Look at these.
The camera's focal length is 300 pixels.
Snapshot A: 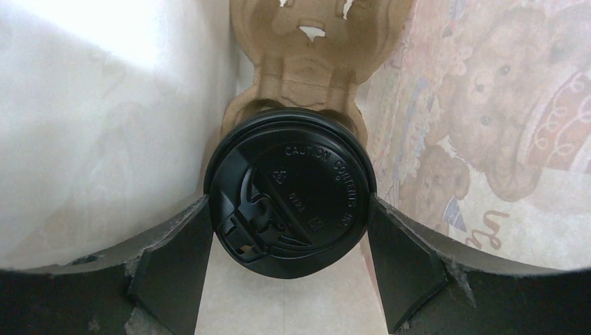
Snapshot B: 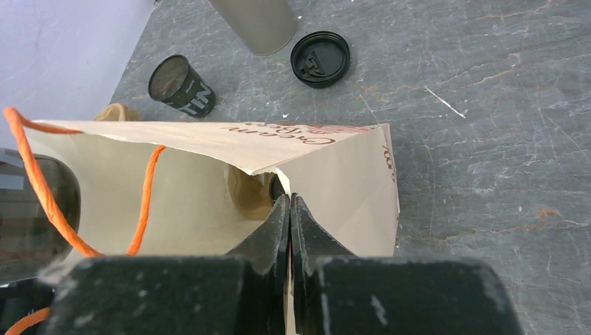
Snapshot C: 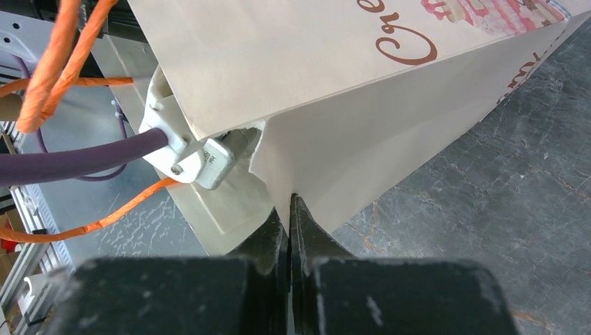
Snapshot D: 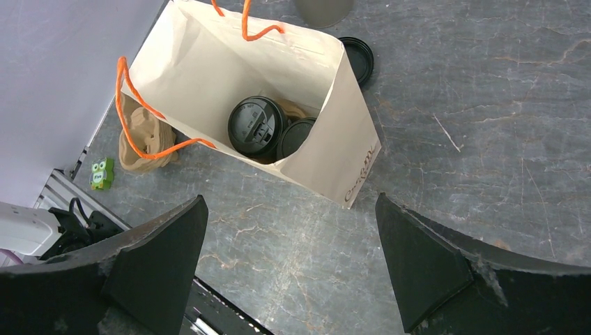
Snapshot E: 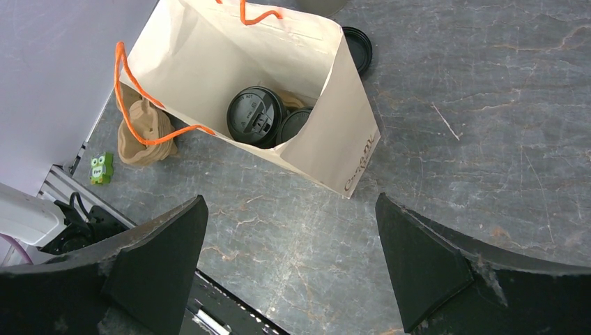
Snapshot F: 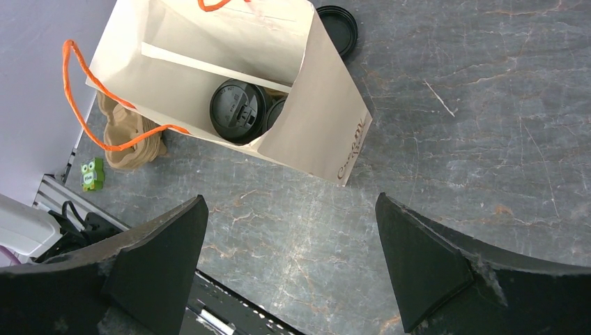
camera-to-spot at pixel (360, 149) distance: 0.45 m
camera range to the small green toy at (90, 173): 0.66 m
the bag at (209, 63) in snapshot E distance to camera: 0.39 m
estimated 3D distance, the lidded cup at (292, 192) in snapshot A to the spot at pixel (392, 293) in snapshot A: 0.06 m
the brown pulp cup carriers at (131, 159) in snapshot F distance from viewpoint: 0.54 m
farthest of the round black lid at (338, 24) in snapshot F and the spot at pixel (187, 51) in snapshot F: the round black lid at (338, 24) in snapshot F
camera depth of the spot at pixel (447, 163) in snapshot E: 0.43 m
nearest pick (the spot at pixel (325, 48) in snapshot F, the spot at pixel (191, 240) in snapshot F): the spot at pixel (191, 240) in snapshot F
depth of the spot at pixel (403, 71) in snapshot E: 0.48 m
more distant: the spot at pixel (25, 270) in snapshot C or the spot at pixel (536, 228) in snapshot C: the spot at pixel (25, 270) in snapshot C
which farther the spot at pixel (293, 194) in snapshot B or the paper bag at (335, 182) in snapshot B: the paper bag at (335, 182) in snapshot B
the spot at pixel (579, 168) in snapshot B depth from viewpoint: 0.31 m
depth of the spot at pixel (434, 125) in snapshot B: 0.39 m
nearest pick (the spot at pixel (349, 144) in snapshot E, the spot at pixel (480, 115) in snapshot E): the spot at pixel (349, 144) in snapshot E
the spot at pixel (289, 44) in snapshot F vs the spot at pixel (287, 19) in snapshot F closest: the spot at pixel (287, 19) in snapshot F
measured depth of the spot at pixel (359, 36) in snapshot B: 0.48 m
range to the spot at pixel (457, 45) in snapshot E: 0.46 m
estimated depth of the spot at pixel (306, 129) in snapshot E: 0.24 m
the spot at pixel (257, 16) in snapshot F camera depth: 0.26 m
